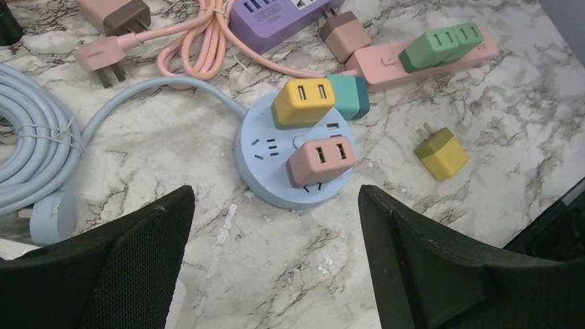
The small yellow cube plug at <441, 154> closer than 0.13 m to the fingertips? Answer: No
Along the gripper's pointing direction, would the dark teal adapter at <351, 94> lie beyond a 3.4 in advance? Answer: Yes
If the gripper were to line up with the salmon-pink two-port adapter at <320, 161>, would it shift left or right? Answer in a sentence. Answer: The side of the gripper that the salmon-pink two-port adapter at <320, 161> is on is the right.
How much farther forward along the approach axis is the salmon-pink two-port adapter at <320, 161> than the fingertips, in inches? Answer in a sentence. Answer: The salmon-pink two-port adapter at <320, 161> lies ahead of the gripper tips, along the gripper axis, by 2.7 in.
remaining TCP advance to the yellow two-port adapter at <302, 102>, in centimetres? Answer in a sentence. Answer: The along-axis distance from the fingertips to the yellow two-port adapter at <302, 102> works out to 10.9 cm.
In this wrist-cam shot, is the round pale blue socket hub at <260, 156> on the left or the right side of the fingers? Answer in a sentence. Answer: Relative to the gripper, the round pale blue socket hub at <260, 156> is on the left.
